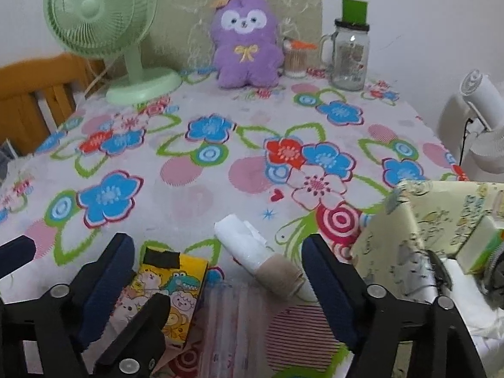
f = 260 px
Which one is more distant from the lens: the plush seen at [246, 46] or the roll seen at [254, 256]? That would be the plush.
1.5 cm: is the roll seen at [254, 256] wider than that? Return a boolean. true
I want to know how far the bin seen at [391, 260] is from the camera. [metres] Roughly 0.123 m from the viewpoint.
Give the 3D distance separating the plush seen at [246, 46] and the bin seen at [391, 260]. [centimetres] Just about 44.6 cm.
